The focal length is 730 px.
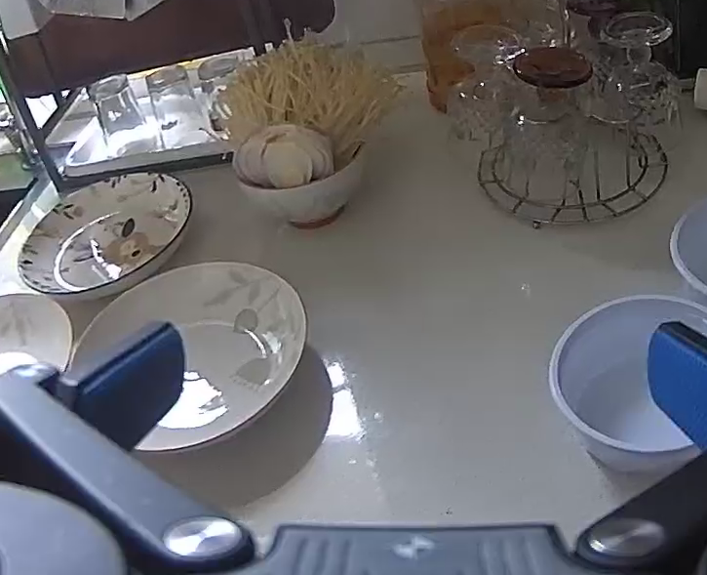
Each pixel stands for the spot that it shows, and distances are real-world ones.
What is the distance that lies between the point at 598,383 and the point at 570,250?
0.143 m

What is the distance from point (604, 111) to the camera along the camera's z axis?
512 mm

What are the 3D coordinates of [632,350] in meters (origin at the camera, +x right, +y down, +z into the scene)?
(0.173, 0.044, 0.431)

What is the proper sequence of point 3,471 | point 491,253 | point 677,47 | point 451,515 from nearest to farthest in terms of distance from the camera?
point 3,471 < point 451,515 < point 491,253 < point 677,47

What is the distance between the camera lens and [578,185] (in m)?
0.585

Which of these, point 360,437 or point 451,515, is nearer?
point 451,515

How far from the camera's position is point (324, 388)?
497mm

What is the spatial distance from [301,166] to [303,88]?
0.087 meters

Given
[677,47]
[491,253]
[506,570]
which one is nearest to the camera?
[506,570]

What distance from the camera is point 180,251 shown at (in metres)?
0.647

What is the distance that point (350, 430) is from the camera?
46.6 centimetres

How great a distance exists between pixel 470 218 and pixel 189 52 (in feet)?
1.187

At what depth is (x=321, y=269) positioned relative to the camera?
0.590 m

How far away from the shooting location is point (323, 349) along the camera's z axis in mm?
525

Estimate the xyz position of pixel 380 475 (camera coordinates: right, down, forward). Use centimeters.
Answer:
(1.5, 11.6, 43.4)

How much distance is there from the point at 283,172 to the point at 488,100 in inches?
6.88

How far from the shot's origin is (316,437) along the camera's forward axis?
46.6 cm

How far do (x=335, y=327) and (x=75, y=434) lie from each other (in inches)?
18.02

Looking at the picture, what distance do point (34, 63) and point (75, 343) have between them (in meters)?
0.378

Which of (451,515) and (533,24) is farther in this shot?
(533,24)

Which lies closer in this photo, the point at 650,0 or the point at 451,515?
the point at 451,515

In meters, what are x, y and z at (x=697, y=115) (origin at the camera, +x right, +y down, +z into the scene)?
(0.333, -0.158, 0.627)

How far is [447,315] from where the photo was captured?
0.522m
